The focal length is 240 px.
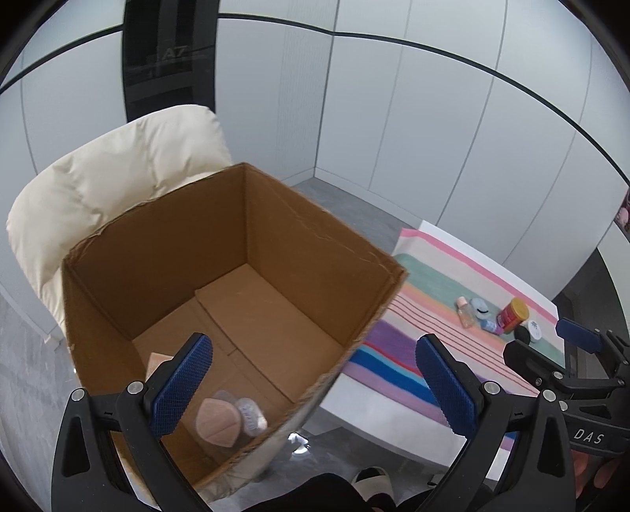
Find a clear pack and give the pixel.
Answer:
(230, 420)

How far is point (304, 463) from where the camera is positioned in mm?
542

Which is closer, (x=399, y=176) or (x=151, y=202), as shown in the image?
(x=151, y=202)

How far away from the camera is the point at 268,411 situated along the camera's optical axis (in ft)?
0.987

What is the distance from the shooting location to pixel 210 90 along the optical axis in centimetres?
70.7

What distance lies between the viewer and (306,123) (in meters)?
1.256

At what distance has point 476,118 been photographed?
30.68 inches

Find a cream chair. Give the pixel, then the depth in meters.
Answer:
(118, 173), 0.319 meters

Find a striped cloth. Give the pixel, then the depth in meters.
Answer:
(433, 292), 0.440 meters

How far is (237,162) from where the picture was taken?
1.065m

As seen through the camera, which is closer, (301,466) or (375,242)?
(301,466)

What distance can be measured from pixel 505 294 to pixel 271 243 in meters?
0.563

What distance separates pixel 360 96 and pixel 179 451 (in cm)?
153.4

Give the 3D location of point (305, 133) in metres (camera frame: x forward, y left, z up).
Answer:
(1.315, 0.046, 0.810)

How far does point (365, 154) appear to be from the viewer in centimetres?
130.6

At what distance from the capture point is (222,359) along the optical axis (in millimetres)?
342

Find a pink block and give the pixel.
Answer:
(158, 362)

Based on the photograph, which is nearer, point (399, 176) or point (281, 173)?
point (399, 176)

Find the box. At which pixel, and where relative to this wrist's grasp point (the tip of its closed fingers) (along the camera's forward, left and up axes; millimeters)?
(354, 252), offset (141, -47, 50)

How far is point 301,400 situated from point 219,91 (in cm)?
106.6

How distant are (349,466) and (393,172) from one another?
1.396 metres

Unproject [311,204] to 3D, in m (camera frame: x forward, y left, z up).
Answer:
(0.282, 0.003, 0.073)
